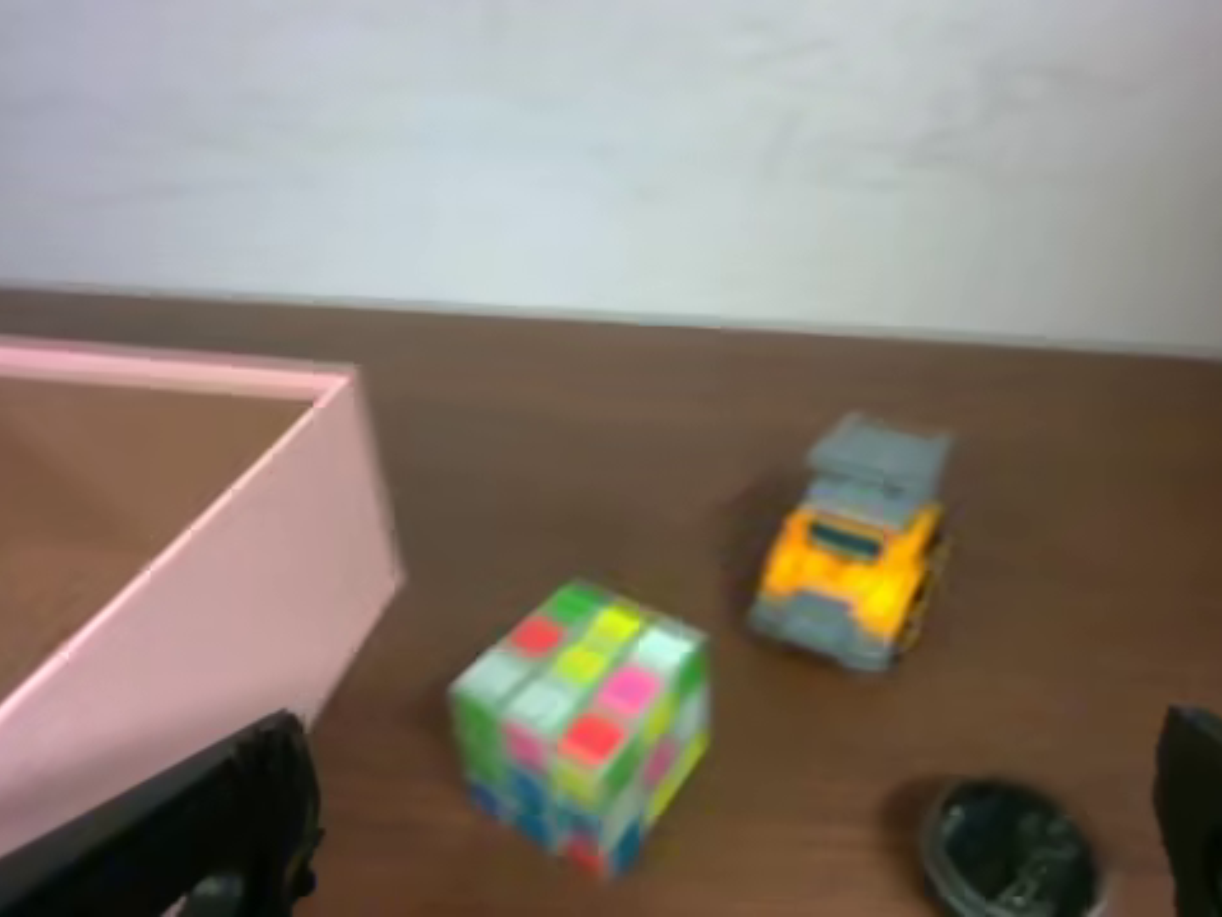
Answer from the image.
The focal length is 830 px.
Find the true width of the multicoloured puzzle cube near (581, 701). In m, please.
0.08m
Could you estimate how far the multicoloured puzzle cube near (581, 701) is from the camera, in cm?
24cm
